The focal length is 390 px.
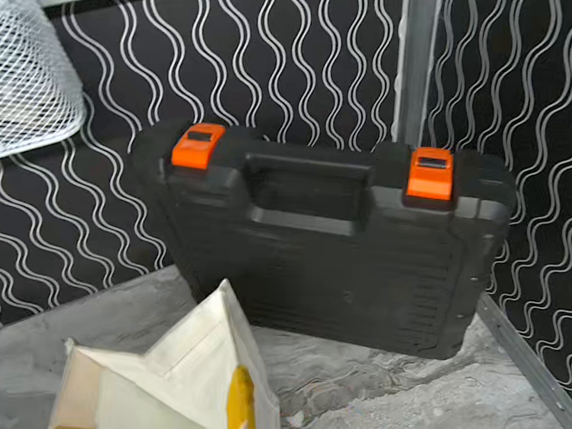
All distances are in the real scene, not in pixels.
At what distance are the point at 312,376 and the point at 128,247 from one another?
363 mm

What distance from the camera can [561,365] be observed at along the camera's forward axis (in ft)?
1.452

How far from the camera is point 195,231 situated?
0.443 metres

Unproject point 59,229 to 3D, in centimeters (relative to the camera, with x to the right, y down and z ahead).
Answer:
(-32.3, 2.4, 63.2)

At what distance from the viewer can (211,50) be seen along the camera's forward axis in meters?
0.528

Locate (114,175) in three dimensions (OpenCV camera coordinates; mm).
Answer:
(-234, -48, 603)

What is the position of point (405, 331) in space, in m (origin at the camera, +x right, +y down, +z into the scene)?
(0.147, 0.133, 0.456)

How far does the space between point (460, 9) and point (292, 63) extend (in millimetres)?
224

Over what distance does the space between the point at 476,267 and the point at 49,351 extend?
60.2 centimetres

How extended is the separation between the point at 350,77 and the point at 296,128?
0.350 feet

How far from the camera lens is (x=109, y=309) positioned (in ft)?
2.160

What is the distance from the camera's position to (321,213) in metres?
0.390

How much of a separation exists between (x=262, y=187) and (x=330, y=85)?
26.1 centimetres

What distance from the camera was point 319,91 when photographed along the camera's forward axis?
594 mm

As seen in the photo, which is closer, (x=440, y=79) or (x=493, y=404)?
(x=493, y=404)

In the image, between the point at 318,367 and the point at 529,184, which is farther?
the point at 318,367

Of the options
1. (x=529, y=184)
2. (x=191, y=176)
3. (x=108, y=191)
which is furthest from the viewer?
(x=108, y=191)

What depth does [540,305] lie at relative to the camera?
0.456 m

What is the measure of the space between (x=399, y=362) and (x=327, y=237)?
240 mm

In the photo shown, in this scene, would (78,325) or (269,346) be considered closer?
(269,346)

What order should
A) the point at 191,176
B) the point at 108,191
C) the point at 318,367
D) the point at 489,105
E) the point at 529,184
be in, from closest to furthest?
the point at 191,176 < the point at 529,184 < the point at 489,105 < the point at 318,367 < the point at 108,191

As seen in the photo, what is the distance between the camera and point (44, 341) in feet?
2.078

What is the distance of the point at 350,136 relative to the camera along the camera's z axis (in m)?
0.657
